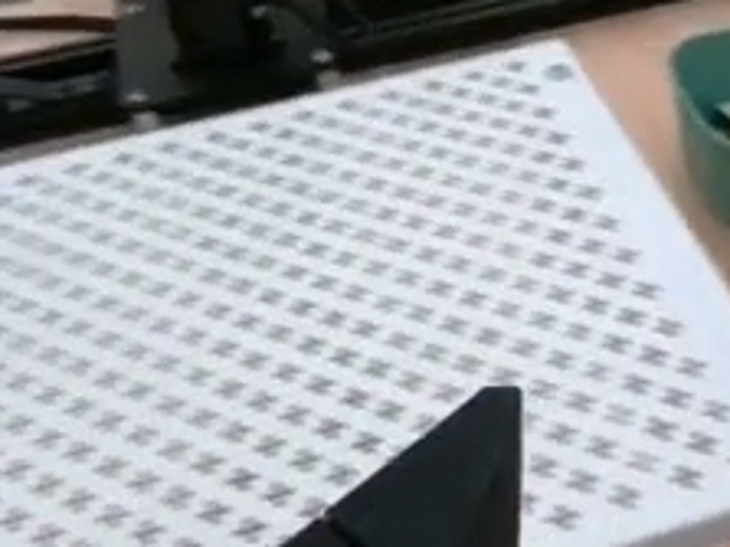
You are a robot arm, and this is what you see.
Q: How far is pixel (247,263) from me, looking through this camera? (in m) Tell me briefly.
A: Around 0.342 m.
Q: Need to know how much deeper pixel (207,54) is than pixel (603,433). (in m) Tell me briefly.
A: 0.384 m more distance.
Q: For the log: distance between pixel (662,60) and pixel (247,263)? (in m) Tell me briefly.
A: I get 0.378 m.
Q: Estimate how far from the lens pixel (662,60) is. (in m) Tell me briefly.
A: Somewhere near 0.625 m.
Q: Pixel (675,24) and pixel (253,460): distance? (in m) Tell me briefly.
A: Straight line: 0.478 m.
Q: In this image, is pixel (253,460) over 0.45 m away from the camera? Write 1 for yes and 0 for no.
A: 0
Q: Looking at this photo, what's the depth of pixel (57,456)? (in m) Tell me briefly.
A: 0.299 m.
Q: Where along the depth axis is pixel (675,24), counting from the camera? (in m) Tell me briefly.
A: That's 0.653 m.
